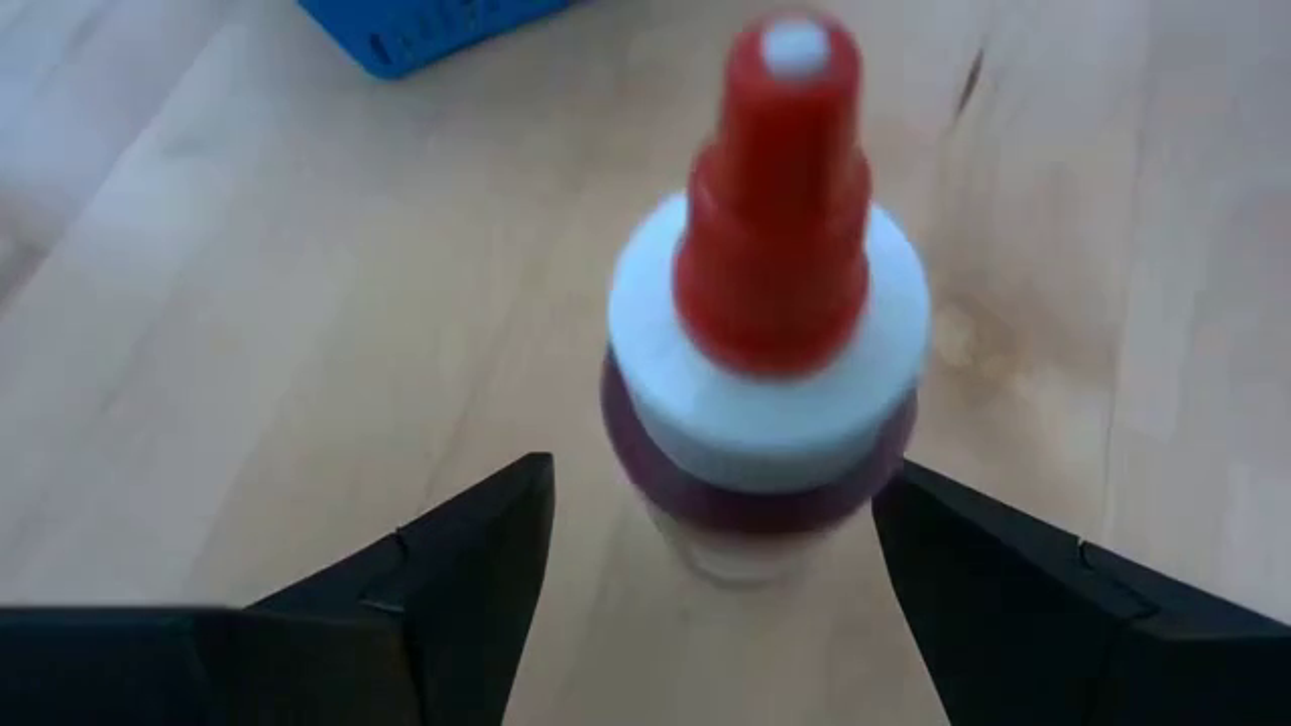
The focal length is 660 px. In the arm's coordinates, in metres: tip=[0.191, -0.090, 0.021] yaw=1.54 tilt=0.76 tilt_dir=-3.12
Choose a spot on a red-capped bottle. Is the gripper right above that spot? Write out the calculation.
Red-capped bottle: at (767, 325)
Going straight down, the gripper lands at: (712, 483)
Gap right in the image ≈ 0.003 m
Gap up in the image ≈ -0.002 m
Image right, in the arm's axes = (cos(yaw), sin(yaw)) = (cos(1.54), sin(1.54)) = (0.031, 1.000)
Image up, in the arm's axes = (-sin(yaw), cos(yaw)) = (-1.000, 0.031)
Move = gap right × image right + gap up × image up = 0.003 × (0.031, 1.000) + (-0.002) × (-1.000, 0.031) = (0.002, 0.003) m
New position = tip + move = (0.191, -0.090) + (0.002, 0.003) = (0.193, -0.087) m
Length of the move = √(0.002² + 0.003²) = 0.004 m
Lined up (within 0.02 m)? 0.004 < 0.02, so yes
